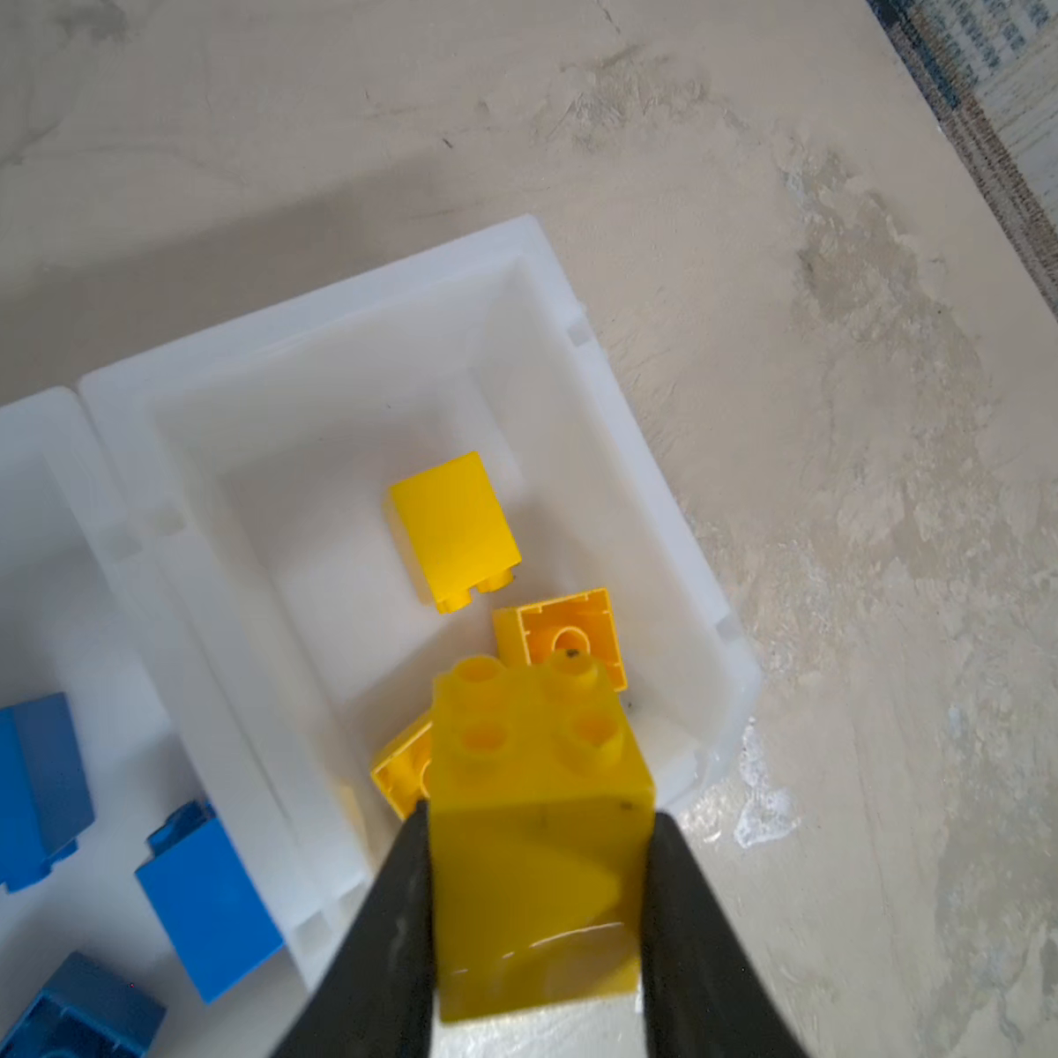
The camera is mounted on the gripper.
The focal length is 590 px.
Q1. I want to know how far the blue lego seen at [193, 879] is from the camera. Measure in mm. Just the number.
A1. 160

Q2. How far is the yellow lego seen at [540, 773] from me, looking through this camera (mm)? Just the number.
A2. 83

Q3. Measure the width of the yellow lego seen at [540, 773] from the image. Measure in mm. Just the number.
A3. 30

